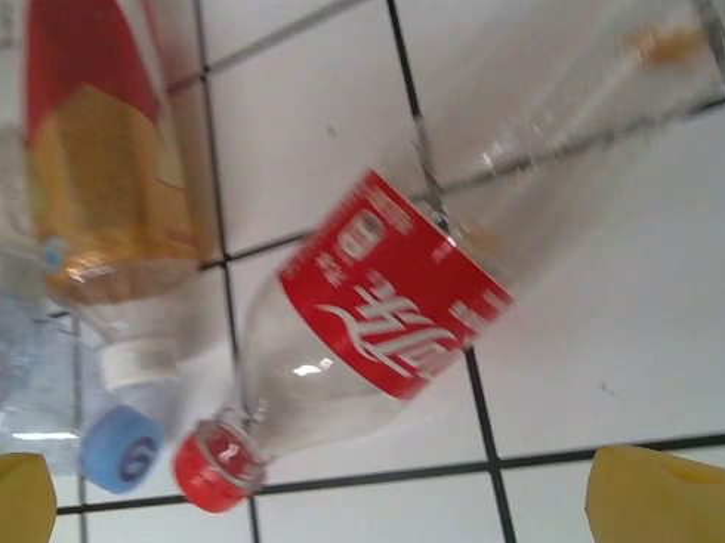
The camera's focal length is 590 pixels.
so is the red-label bottle seen at x=403, y=304 left of the tool tip or what
Reply YES or NO.
Answer:
NO
